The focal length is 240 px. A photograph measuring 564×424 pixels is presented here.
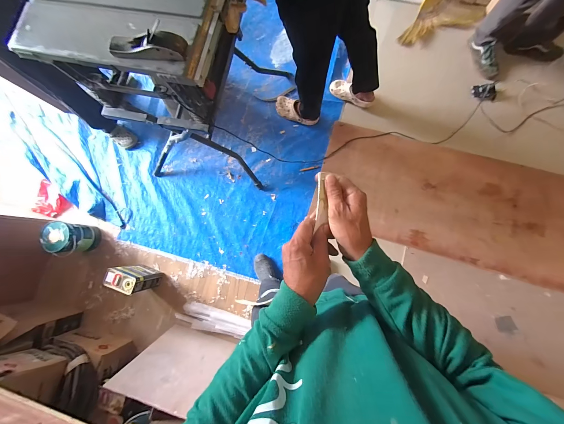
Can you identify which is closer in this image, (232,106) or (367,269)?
(367,269)

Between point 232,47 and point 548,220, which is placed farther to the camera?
point 548,220

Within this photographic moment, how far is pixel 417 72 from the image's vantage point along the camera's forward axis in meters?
1.450

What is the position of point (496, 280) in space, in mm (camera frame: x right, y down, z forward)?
(1168, 370, 1303)

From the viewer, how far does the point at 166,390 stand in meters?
0.961

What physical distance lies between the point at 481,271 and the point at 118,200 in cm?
212.4

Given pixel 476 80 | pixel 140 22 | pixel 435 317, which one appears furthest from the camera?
pixel 476 80

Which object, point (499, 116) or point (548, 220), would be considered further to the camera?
point (499, 116)

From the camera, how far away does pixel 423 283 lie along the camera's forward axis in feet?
4.088

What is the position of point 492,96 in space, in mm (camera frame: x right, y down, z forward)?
(1229, -676, 1399)

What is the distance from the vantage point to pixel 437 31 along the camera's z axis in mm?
1442

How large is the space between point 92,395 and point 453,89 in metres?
2.469

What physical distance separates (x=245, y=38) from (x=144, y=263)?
1.530 m

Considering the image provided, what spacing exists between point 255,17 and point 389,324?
1990mm

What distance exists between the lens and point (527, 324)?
1.239 m

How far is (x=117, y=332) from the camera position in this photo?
1.337 meters

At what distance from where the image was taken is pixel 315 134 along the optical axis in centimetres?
146.4

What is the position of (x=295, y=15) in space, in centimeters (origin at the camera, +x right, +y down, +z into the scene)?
(4.4, -65.9, 80.5)

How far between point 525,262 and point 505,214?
27.8 cm

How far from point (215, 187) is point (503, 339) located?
5.613 feet

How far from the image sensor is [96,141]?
60.08 inches

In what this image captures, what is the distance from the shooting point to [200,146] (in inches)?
58.00

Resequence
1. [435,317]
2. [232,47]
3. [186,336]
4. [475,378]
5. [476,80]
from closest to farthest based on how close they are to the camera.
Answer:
[475,378], [435,317], [232,47], [186,336], [476,80]
